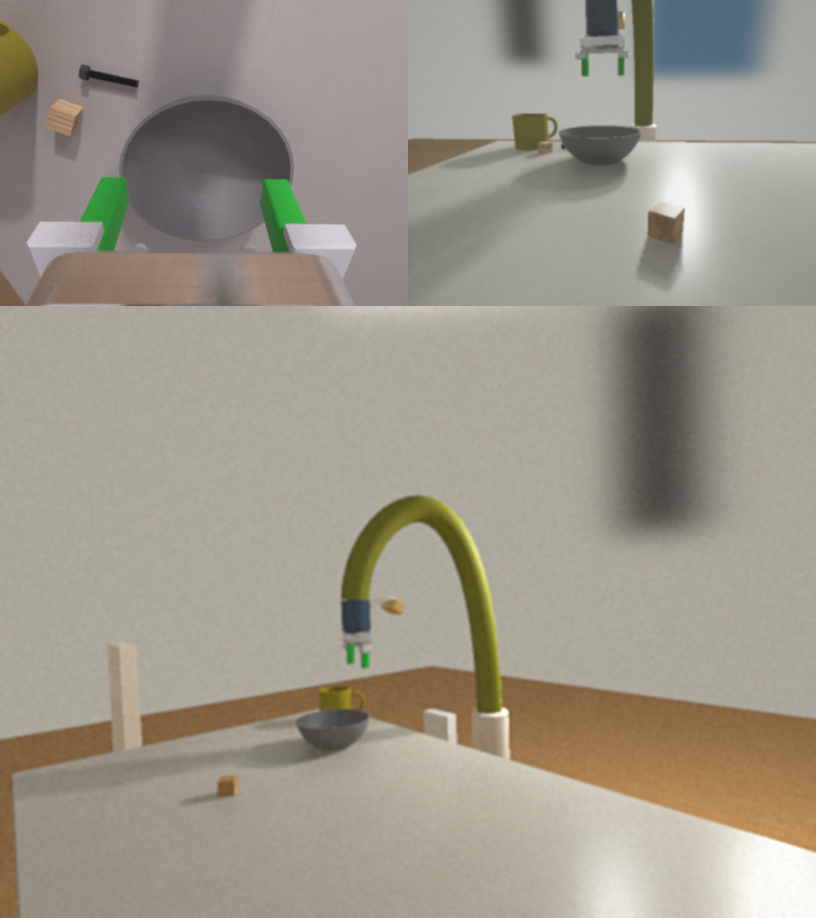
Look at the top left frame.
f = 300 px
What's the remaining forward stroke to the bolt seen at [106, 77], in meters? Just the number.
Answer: 0.15
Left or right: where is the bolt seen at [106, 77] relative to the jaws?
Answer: left
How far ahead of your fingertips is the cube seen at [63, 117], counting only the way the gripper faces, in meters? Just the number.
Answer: 0.14
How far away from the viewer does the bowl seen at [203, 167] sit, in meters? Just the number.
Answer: 0.33
